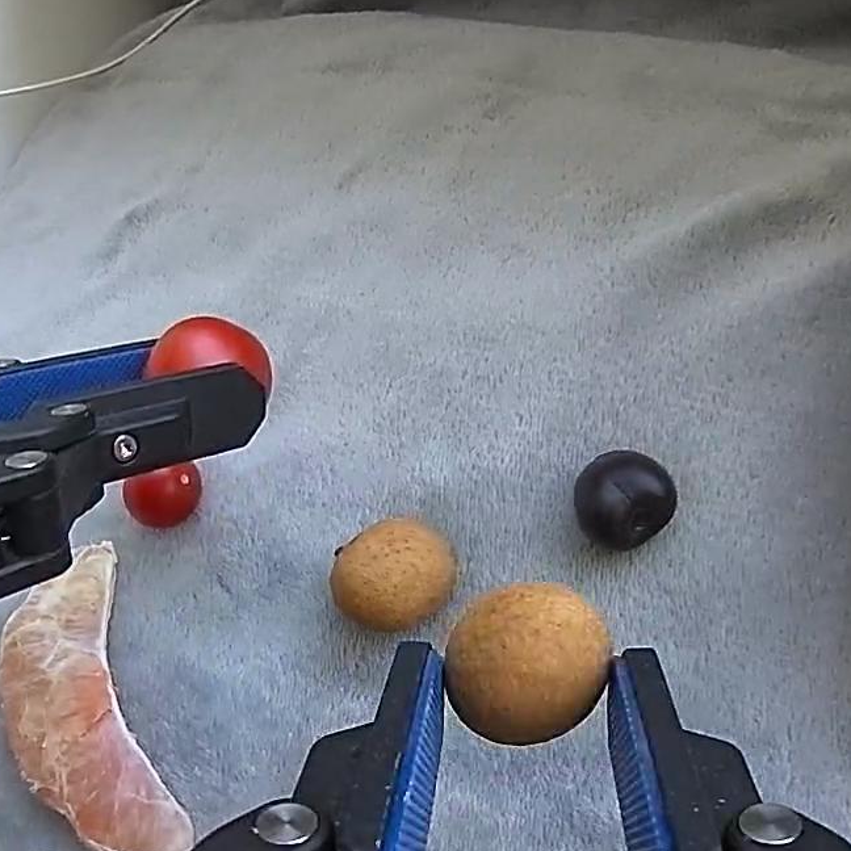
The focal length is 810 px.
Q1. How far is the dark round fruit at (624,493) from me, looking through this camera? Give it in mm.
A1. Its depth is about 181 mm.

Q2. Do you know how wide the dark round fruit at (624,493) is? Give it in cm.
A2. 2.3 cm wide.

